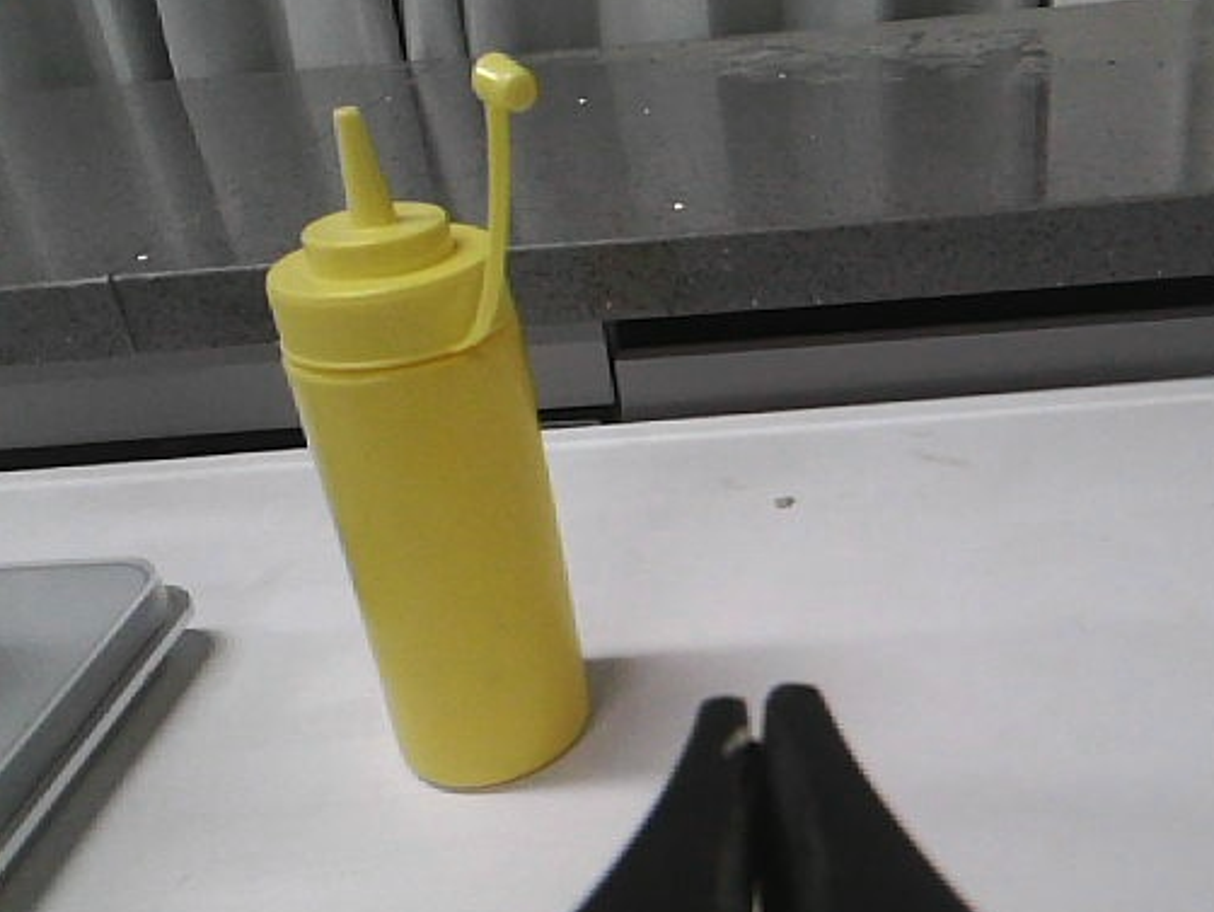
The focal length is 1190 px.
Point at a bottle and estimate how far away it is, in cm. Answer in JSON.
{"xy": [392, 308], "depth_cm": 30.0}
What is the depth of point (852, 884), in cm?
7.9
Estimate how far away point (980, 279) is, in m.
0.558
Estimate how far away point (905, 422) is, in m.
0.574
